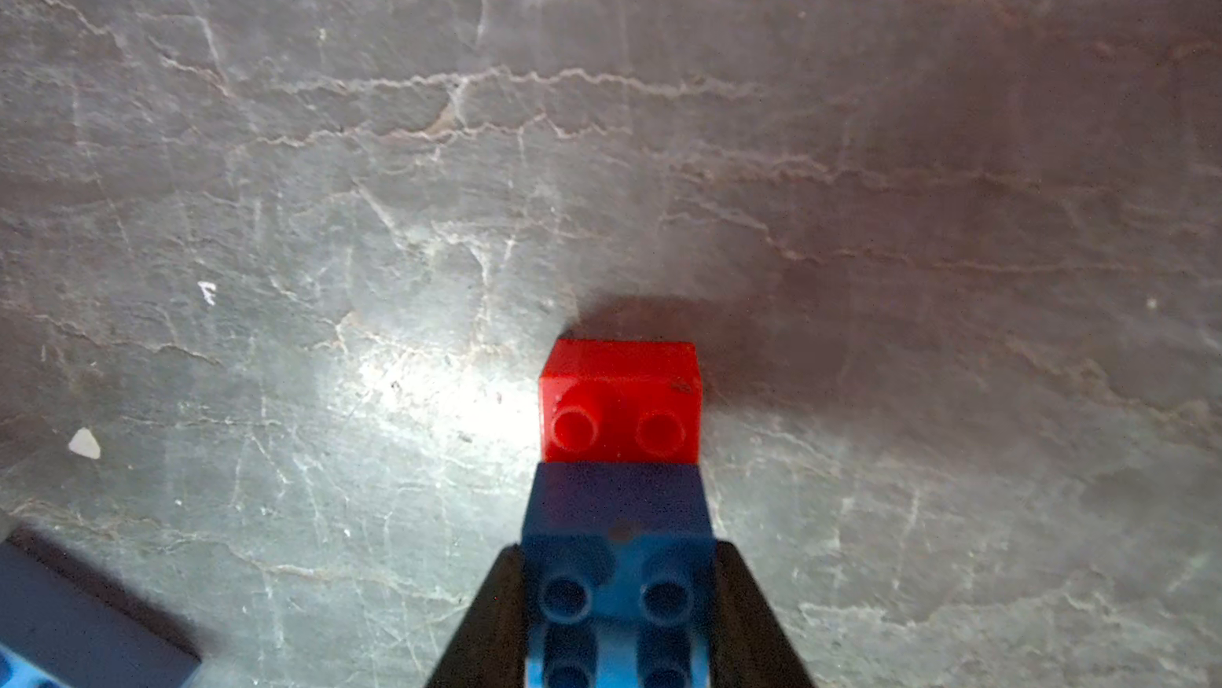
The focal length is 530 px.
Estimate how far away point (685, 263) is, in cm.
11.4
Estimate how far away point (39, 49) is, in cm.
11.5
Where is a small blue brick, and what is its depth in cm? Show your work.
Position in the image: (617, 535)
Endpoints: (526, 581), (712, 583)
Apparent span = √((712 - 526)² + (583 - 581)²) = 186 px
Actual span ≈ 3.1 cm
Distance = focal length × actual span / apparent span = 530 × 3.1 / 186 = 8.8 cm
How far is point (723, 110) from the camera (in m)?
0.106
